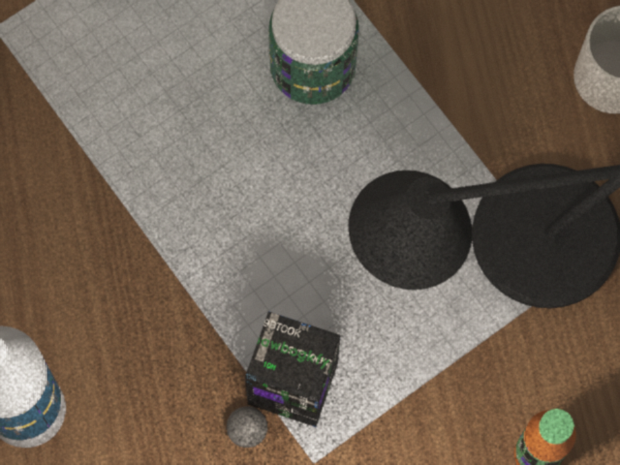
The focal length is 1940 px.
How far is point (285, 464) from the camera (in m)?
1.889
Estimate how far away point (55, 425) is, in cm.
187.4
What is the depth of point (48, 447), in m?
1.892
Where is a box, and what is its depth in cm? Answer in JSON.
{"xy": [292, 369], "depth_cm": 178.6}
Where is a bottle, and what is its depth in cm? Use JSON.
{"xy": [545, 439], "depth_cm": 175.8}
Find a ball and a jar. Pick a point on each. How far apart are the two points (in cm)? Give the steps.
Ball: pixel (247, 426), depth ≈ 185.9 cm
Jar: pixel (313, 48), depth ≈ 188.2 cm
Gap in the image plane ≈ 36.9 cm
Depth gap = 188.2 - 185.9 = 2.3 cm
Straight-line distance = √(gap in the image plane² + depth gap²) = √(36.9² + 2.3²) = 37.0 cm
